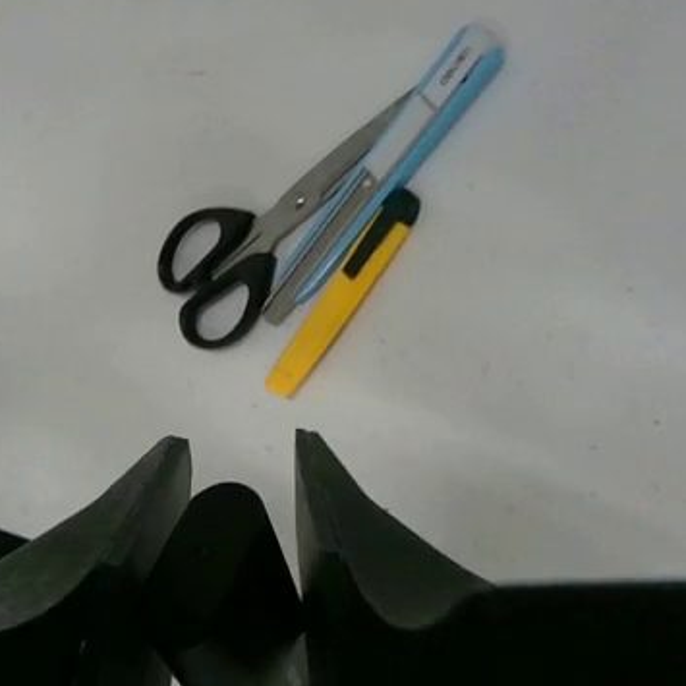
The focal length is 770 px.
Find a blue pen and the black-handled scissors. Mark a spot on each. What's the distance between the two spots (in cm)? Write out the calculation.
Blue pen: at (472, 57), depth: about 26.1 cm
Black-handled scissors: at (240, 257), depth: about 33.9 cm
Gap across the image: about 10.2 cm
Depth gap = 33.9 - 26.1 = 7.8 cm
Total distance = sqrt(gap across the image^2 + depth gap^2) = sqrt(10.2^2 + 7.8^2) = 12.8 cm
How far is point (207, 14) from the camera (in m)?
0.35
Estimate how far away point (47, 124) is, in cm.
43.9
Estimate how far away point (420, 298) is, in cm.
28.3
